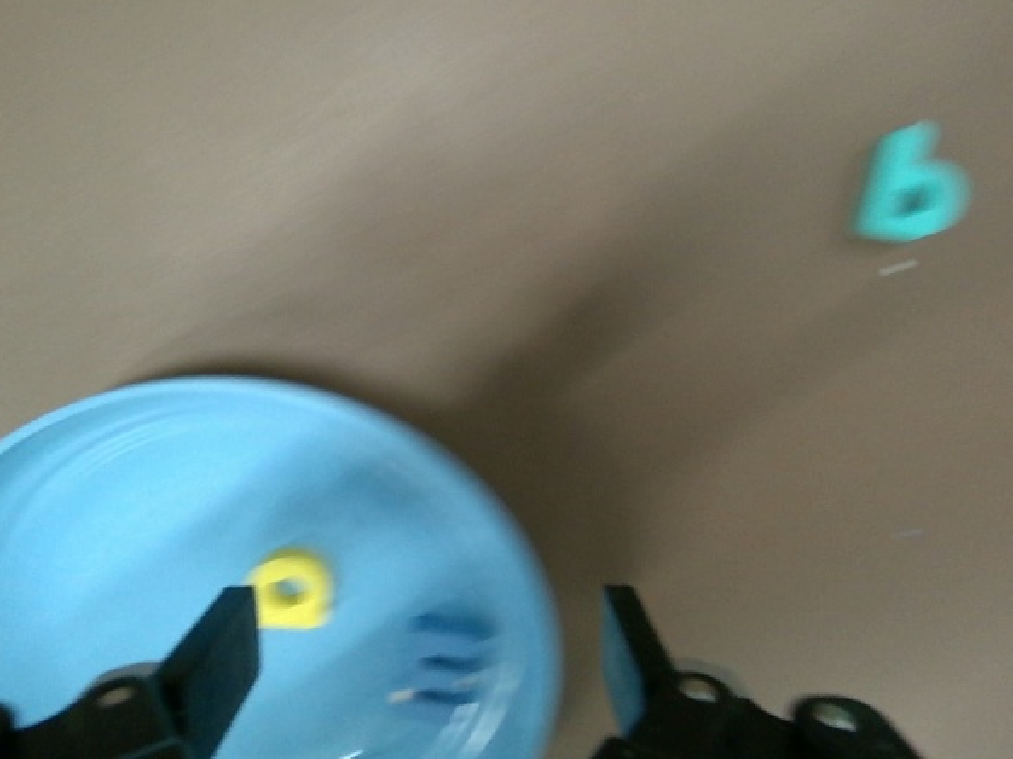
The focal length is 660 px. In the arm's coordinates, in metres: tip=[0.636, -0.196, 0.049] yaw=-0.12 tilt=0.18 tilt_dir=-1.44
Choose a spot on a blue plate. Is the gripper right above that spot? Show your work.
Blue plate: pixel (79, 546)
Going straight down, the gripper lands at: (432, 522)
Gap right in the picture ≈ -0.111 m
Gap up in the picture ≈ -0.006 m
Picture right, in the arm's axes = (cos(yaw), sin(yaw)) = (cos(-0.12), sin(-0.12)) = (0.993, -0.120)
Picture up, in the arm's axes = (-sin(yaw), cos(yaw)) = (0.120, 0.993)
Move = gap right * picture right + gap up * picture up = -0.111 * (0.993, -0.120) + (-0.006) * (0.120, 0.993) = (-0.111, 0.007) m
New position = tip + move = (0.636, -0.196) + (-0.111, 0.007) = (0.525, -0.189) m
Length of the move = sqrt((-0.111)^2 + 0.007^2) = 0.111 m
Lined up (within 0.02 m)? 0.111 >= 0.02, so no
